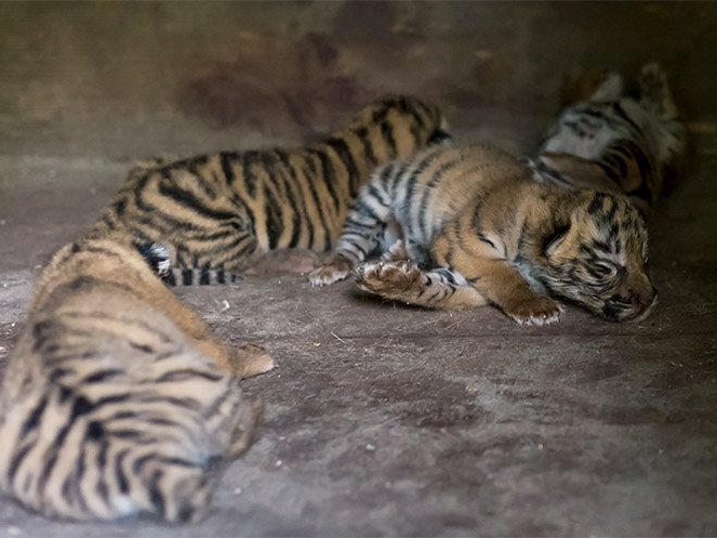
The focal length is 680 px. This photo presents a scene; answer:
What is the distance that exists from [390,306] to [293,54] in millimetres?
2485

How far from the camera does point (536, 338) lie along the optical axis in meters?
3.03

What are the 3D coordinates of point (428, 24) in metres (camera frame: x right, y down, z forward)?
(0.52, -1.79, 4.99)

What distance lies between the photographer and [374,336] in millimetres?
3080

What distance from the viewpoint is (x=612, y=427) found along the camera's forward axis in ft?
7.86

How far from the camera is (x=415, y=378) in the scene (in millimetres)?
2730

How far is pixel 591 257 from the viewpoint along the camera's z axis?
3.01 metres

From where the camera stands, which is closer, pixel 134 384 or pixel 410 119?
pixel 134 384

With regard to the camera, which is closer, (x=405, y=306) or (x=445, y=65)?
(x=405, y=306)

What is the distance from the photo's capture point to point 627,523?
6.52 feet

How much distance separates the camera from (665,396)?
8.43 feet

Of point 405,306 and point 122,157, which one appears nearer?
point 405,306

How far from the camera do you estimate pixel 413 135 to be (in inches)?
174

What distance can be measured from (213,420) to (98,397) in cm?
36

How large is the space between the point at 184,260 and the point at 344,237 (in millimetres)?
959

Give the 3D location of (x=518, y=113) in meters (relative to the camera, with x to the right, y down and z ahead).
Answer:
(1.22, -1.19, 5.20)

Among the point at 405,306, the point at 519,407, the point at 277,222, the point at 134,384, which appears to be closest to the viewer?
the point at 134,384

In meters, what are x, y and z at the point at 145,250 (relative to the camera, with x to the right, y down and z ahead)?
(-0.85, -0.07, 2.73)

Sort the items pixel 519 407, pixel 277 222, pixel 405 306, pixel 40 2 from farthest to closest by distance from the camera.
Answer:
pixel 40 2 → pixel 277 222 → pixel 405 306 → pixel 519 407

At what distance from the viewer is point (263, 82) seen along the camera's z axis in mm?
5053

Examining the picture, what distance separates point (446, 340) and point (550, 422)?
0.72 meters

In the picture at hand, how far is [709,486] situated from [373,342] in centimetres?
141

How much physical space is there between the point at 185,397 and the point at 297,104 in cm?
343
